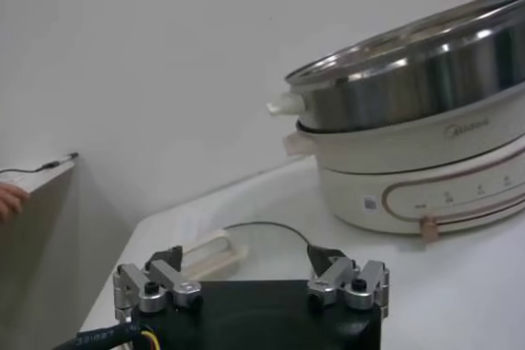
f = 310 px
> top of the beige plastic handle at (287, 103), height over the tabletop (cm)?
19.6 centimetres
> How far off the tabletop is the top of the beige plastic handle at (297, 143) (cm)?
13.8 centimetres
